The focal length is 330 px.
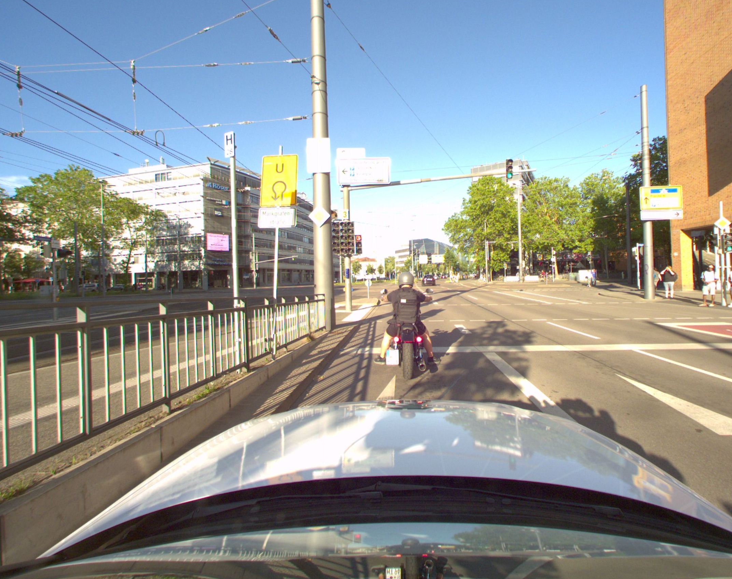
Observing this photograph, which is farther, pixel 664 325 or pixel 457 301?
pixel 457 301

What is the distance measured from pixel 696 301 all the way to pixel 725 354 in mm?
12433

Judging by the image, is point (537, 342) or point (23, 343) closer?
point (23, 343)

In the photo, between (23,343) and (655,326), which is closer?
(23,343)

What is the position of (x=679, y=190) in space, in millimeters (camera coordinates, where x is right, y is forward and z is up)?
(16880, 15924, 5217)

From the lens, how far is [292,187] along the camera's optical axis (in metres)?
5.53

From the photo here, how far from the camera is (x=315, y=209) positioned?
891cm

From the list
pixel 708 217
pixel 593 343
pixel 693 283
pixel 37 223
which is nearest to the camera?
pixel 593 343

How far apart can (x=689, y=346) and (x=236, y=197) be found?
8712 mm

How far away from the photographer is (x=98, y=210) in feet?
176

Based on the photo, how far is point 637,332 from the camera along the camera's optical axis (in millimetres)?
7755

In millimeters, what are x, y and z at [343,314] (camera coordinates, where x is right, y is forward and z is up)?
(-809, 13031, -951)

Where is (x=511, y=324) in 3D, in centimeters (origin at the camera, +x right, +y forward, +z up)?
(444, 968, -105)

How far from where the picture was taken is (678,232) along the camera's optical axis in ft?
62.3

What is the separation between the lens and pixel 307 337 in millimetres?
7288

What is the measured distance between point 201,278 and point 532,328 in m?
69.6

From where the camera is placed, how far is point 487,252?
199 ft

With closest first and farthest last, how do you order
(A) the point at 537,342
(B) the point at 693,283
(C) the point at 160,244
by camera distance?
(A) the point at 537,342, (B) the point at 693,283, (C) the point at 160,244

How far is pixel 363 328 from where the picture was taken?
9657 mm

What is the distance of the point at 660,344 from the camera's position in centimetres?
646

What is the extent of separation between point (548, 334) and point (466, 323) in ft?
8.87

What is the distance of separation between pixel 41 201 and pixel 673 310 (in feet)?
235

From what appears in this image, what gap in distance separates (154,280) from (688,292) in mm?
82409
